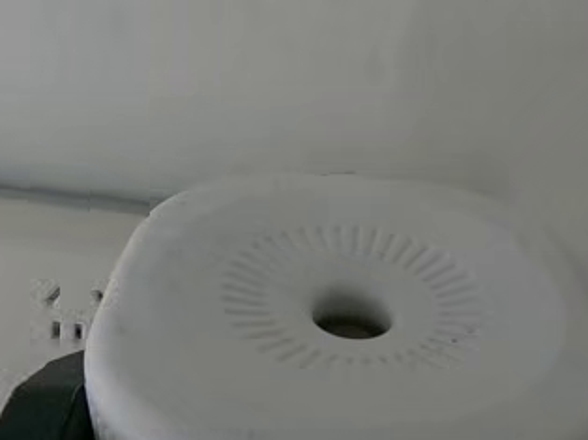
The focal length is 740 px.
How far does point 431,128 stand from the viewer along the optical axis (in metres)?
0.193

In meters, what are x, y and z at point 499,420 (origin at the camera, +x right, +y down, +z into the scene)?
(0.019, 0.018, 0.066)

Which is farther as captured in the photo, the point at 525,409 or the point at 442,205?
the point at 442,205

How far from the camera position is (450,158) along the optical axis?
20.0 cm

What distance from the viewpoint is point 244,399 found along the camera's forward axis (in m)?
0.067

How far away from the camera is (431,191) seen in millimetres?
102

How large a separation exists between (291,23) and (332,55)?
0.043ft

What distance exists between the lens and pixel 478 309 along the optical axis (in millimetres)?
81

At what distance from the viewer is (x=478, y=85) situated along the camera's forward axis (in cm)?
18.6

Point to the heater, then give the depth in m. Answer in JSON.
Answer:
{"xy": [354, 429], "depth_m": 0.064}

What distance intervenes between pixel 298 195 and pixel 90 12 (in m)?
0.093

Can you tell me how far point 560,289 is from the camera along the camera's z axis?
3.29 inches

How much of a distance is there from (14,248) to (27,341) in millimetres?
32

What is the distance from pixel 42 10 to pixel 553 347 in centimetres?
13.7

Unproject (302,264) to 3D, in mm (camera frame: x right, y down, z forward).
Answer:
(1, 5, 87)

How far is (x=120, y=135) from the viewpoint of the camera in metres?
0.189

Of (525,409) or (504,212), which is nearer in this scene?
(525,409)
